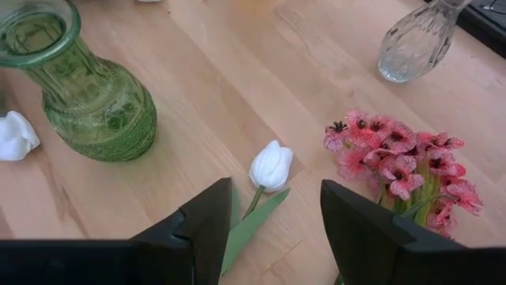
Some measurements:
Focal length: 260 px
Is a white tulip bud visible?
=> yes
